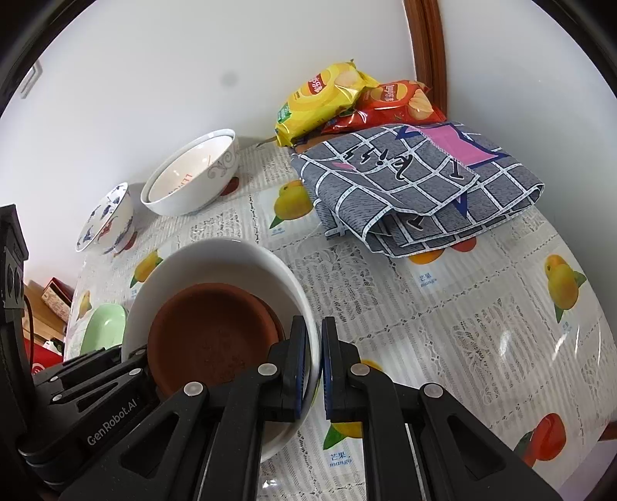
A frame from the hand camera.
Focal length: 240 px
1. How far is the point at x=338, y=431 away from the folded grey checked cloth at x=424, y=185?
(A) 9.8 in (B) 17.6 in
(A) 9.8 in
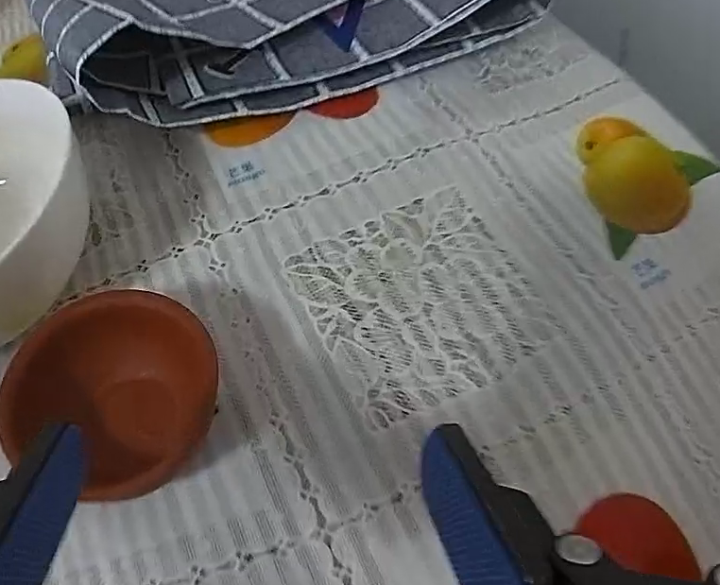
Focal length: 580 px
2. How far is the folded grey checked cloth at x=296, y=6 away from the point at x=284, y=95?
(A) 0.5 in (B) 2.2 in (C) 0.8 in (D) 1.3 in
(B) 2.2 in
